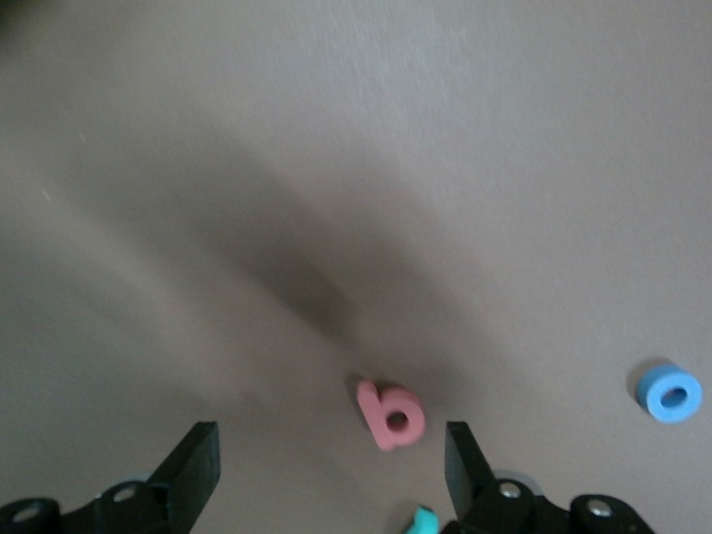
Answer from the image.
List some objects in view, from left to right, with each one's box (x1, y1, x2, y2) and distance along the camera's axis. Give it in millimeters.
pink letter b: [357, 380, 425, 451], 195 mm
teal plastic piece: [636, 364, 702, 424], 187 mm

